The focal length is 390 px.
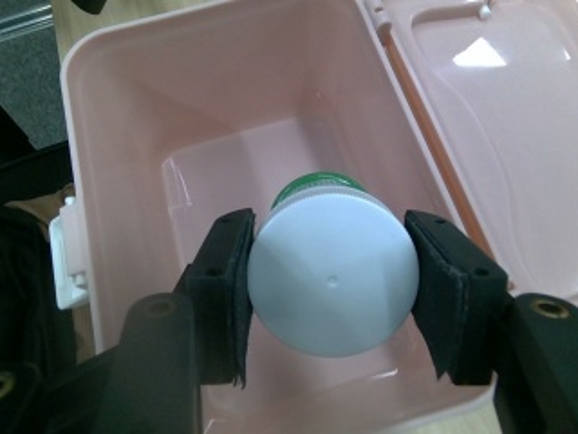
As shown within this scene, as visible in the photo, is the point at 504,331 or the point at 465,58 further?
the point at 465,58

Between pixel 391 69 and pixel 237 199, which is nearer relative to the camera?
pixel 391 69

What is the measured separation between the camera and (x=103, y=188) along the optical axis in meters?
0.200

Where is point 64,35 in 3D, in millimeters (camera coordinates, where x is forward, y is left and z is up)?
(372, 213, 172)

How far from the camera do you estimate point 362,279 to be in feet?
0.280

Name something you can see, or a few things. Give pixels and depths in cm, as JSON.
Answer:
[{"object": "smooth pink plastic box", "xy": [120, 109], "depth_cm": 24.3}, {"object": "round white-capped bottle", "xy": [331, 286], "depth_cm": 8.6}]

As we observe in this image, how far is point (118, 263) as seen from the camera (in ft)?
0.630

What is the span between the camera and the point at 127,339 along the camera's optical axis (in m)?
0.061

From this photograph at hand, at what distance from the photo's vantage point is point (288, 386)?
264 mm

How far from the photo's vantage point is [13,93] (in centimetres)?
118.7

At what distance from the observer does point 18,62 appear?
48.08 inches

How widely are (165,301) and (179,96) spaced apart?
0.222 metres

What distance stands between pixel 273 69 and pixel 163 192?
126 mm

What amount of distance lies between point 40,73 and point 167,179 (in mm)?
1182

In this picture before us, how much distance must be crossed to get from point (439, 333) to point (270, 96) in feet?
0.804

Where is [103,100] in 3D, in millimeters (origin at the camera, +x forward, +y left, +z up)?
(226, 106, 67)

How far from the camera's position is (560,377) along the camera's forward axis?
5.2 centimetres

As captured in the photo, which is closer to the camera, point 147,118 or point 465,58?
point 465,58
